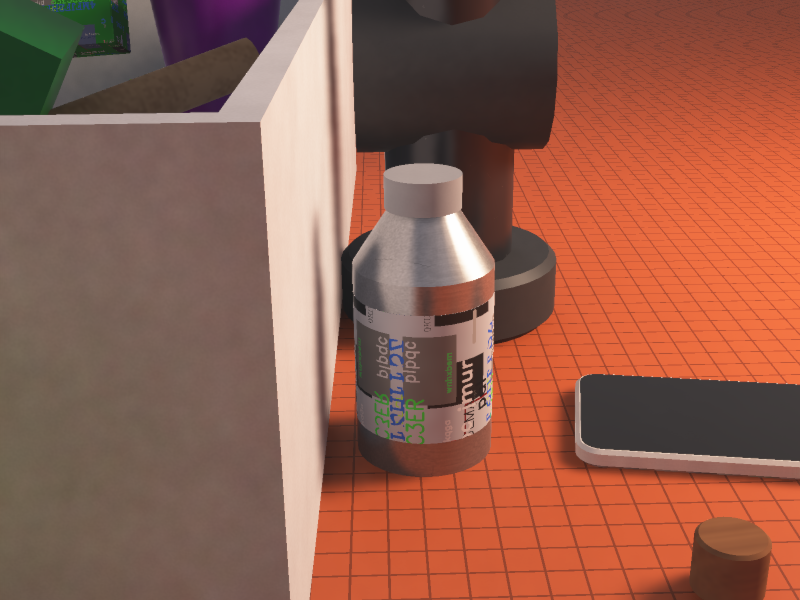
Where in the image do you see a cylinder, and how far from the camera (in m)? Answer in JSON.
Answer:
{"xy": [730, 560], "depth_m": 0.334}

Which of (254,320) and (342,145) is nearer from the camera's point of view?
(254,320)

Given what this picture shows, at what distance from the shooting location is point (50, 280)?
253mm

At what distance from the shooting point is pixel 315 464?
0.384 meters

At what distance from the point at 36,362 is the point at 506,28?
30.3 cm

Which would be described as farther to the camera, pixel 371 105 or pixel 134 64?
pixel 134 64

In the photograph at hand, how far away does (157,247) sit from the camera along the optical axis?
251 mm

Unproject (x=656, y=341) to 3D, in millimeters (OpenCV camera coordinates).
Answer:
(130, 21, 538)

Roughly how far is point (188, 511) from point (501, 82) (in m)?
0.286

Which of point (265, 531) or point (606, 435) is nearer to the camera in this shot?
point (265, 531)

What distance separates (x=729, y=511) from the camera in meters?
0.394

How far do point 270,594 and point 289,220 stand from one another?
0.341 feet

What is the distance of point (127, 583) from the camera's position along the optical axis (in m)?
0.286

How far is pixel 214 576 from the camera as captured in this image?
28.5 centimetres

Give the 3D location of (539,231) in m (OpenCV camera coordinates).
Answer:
(0.093, -0.046, 0.706)

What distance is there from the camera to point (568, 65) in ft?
4.308

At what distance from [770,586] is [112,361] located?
0.229 metres

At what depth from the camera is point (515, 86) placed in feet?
1.626
